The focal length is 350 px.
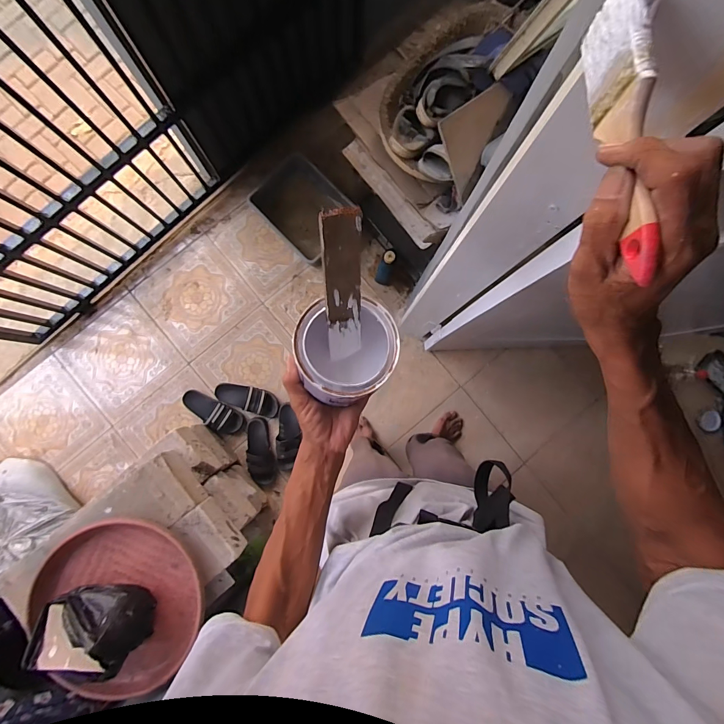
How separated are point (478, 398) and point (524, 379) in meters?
0.201

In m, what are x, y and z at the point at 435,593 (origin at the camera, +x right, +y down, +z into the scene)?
(0.061, 0.191, 0.292)

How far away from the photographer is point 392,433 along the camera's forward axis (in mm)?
1412

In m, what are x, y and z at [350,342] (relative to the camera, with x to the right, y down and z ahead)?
(-0.013, -0.021, 0.381)

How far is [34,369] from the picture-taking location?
4.985 ft

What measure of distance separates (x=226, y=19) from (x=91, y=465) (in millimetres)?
1664

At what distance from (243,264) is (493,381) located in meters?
1.168

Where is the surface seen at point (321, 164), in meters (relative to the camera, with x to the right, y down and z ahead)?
(-0.175, -0.852, 1.527)

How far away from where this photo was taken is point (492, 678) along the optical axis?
207mm

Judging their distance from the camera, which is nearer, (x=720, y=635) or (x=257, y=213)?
(x=720, y=635)

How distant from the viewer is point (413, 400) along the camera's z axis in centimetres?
141.1

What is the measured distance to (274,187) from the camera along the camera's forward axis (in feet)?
4.692

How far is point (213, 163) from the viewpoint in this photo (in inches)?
54.79

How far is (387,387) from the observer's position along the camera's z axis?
141.2 cm

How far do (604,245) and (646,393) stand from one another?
123 mm

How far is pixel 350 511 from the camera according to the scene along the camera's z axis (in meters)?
0.503

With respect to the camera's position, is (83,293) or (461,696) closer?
(461,696)

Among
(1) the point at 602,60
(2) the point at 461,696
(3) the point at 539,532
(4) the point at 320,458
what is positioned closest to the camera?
(2) the point at 461,696

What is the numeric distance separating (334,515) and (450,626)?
281 millimetres

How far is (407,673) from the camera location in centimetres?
21.6

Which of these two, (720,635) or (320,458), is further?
(320,458)

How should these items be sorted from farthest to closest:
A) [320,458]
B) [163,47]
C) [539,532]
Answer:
[163,47] > [539,532] > [320,458]

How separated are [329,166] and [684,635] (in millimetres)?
1698
